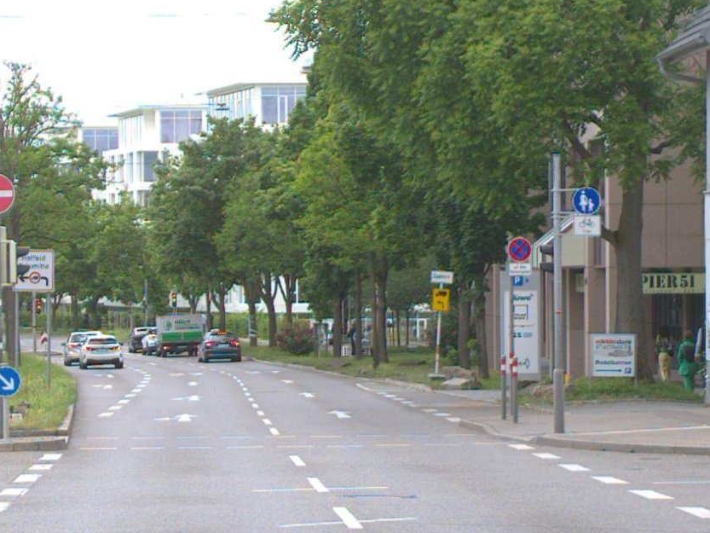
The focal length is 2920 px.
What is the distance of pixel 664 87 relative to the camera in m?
59.6

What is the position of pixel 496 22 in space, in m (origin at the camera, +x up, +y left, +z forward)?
(4.79, -2.80, 58.06)

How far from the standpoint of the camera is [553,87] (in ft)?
187

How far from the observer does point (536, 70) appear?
56635 millimetres

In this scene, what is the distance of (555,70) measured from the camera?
57100mm

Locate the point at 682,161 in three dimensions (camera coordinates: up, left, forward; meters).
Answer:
(2.09, -6.56, 58.89)

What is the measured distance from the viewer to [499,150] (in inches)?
2298

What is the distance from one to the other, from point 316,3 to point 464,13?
12.5ft

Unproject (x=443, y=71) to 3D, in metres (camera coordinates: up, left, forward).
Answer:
(4.00, -1.82, 60.52)

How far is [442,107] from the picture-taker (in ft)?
197

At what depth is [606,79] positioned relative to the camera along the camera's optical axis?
6385 cm

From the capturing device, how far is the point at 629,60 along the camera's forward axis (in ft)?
185

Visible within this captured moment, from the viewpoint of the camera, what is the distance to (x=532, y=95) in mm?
56548
